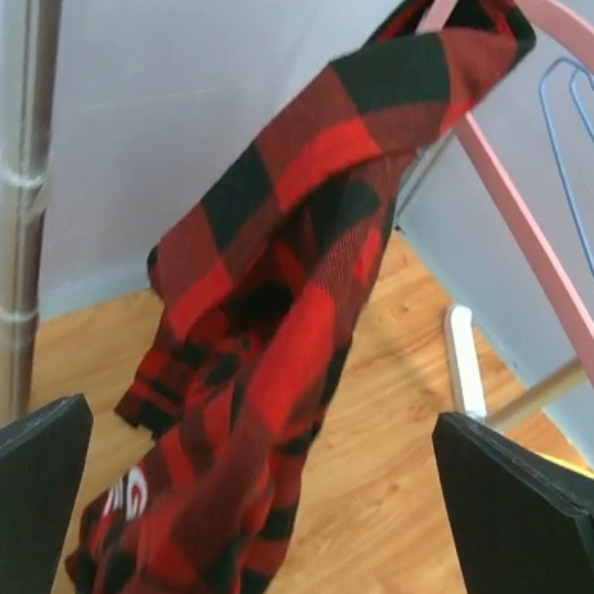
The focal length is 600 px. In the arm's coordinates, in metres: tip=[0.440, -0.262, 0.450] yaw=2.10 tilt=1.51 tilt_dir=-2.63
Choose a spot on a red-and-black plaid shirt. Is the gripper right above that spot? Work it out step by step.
Red-and-black plaid shirt: at (264, 274)
Spot straight below the gripper: (238, 452)
Error right in the image ≈ 0.009 m
Error up in the image ≈ 0.079 m
Image right, in the arm's axes = (cos(yaw), sin(yaw)) = (cos(2.10), sin(2.10)) = (-0.505, 0.863)
Image up, in the arm's axes = (-sin(yaw), cos(yaw)) = (-0.863, -0.505)
Move = error right × image right + error up × image up = 0.009 × (-0.505, 0.863) + 0.079 × (-0.863, -0.505) = (-0.073, -0.032) m
Target = tip + move = (0.440, -0.262) + (-0.073, -0.032) = (0.367, -0.294) m
Length of the move = √((-0.073)² + (-0.032)²) = 0.080 m
Lined up (within 0.02 m)? 0.080 ≥ 0.02, so no
